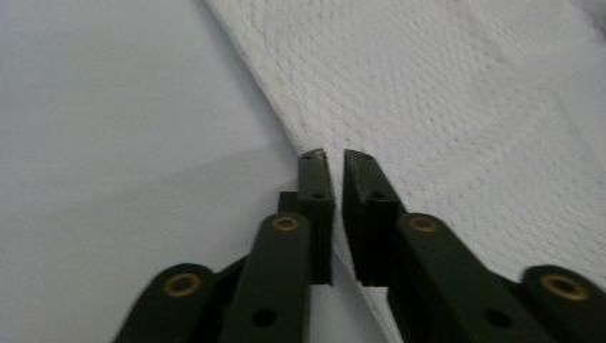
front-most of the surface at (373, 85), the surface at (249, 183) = the surface at (249, 183)
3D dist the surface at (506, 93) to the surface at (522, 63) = 0.032 metres
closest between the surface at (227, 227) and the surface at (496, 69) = the surface at (227, 227)
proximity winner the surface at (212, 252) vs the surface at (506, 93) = the surface at (212, 252)
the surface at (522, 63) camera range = 0.187 metres
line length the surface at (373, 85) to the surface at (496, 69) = 0.088 metres
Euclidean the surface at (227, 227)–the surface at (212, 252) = 0.009 metres
